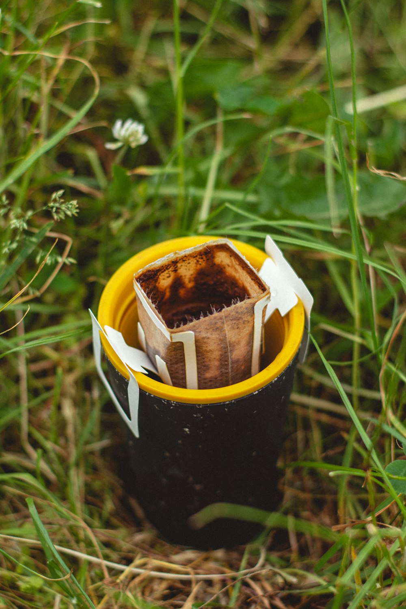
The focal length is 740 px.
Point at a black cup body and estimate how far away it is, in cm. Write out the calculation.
Location: (206, 458)
Endpoints: (129, 491), (284, 421)
Size in pixels = √((284 − 129)² + (491 − 421)²) = 170 px
Physical size ≈ 7.7 cm
Depth = focal length × physical size / size in pixels = 740 × 7.7 / 170 = 33.5 cm
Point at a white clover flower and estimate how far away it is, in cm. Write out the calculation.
Location: (127, 134)
Endpoints: (104, 143), (143, 128)
Size in pixels = √((143 − 104)² + (143 − 128)²) = 42 px
Physical size ≈ 2.2 cm
Depth = focal length × physical size / size in pixels = 740 × 2.2 / 42 = 38.8 cm
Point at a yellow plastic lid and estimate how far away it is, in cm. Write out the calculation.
Location: (128, 319)
Endpoints: (101, 297), (292, 357)
Size in pixels = √((292 − 101)² + (357 − 297)²) = 200 px
Physical size ≈ 9.0 cm
Depth = focal length × physical size / size in pixels = 740 × 9.0 / 200 = 33.3 cm
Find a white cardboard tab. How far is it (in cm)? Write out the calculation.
Location: (128, 361)
Endpoints: (90, 310), (139, 437)
Size in pixels = √((139 − 90)² + (437 − 310)²) = 136 px
Physical size ≈ 5.7 cm
Depth = focal length × physical size / size in pixels = 740 × 5.7 / 136 = 31.0 cm
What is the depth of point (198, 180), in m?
0.45
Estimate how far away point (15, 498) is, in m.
0.39
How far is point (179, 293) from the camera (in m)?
0.34
